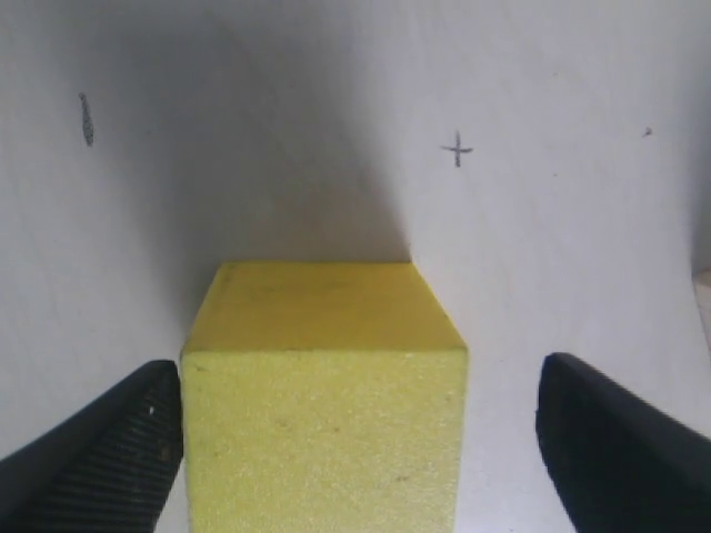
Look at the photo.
point (621, 335) vs the yellow cube at (324, 428) closest - The yellow cube at (324, 428)
point (47, 379) depth (from camera) - 0.173 metres
farther one between point (384, 142) and point (297, 474) - Point (384, 142)
camera-to-point (604, 111) distance - 0.168 metres
point (519, 174) camera range - 0.170 metres
point (371, 106) z-depth - 0.160 metres
direct distance the yellow cube at (324, 428)–point (604, 111) - 0.125 metres
